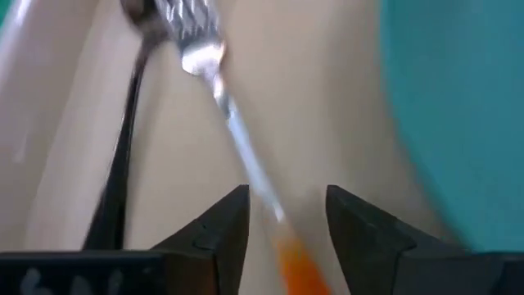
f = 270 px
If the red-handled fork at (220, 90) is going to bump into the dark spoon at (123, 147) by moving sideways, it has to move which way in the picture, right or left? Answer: left
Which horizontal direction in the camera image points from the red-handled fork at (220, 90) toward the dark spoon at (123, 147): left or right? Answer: left
